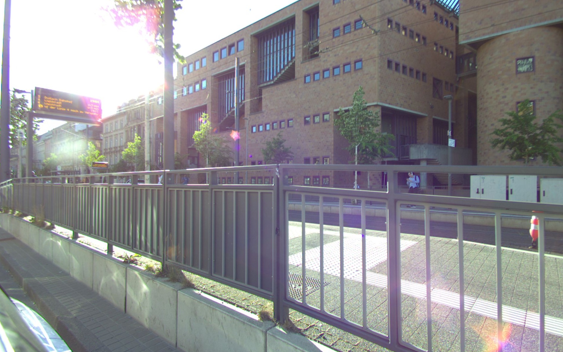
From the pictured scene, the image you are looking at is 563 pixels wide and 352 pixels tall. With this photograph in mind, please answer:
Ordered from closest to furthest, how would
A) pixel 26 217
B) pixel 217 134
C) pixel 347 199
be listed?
pixel 26 217 < pixel 347 199 < pixel 217 134

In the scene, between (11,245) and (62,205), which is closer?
(62,205)

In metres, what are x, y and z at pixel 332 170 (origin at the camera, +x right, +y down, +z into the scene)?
(5.16, -0.56, 30.40)

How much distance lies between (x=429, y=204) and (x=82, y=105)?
44.3ft

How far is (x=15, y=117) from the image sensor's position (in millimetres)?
14313

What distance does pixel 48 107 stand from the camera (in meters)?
8.24

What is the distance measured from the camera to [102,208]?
151 inches

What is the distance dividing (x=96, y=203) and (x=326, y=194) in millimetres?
13508

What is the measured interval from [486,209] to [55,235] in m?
13.4

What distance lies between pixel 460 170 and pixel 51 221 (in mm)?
36059

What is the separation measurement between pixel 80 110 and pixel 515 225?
1321cm

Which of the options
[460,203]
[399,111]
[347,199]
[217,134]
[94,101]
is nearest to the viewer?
[94,101]

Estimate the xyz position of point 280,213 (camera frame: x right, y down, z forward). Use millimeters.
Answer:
(-63, 1643, 13705)

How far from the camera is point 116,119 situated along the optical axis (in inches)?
2645

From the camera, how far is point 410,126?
32.8 metres

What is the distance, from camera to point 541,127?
18.3 meters

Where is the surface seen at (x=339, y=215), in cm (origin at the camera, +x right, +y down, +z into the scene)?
(238, 158, 1240)

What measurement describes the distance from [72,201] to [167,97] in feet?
9.00

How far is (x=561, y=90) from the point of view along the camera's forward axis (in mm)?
22772

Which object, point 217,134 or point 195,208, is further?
point 217,134

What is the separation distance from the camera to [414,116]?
105 ft

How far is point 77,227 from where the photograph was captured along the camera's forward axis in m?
4.55

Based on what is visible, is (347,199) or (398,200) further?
(347,199)
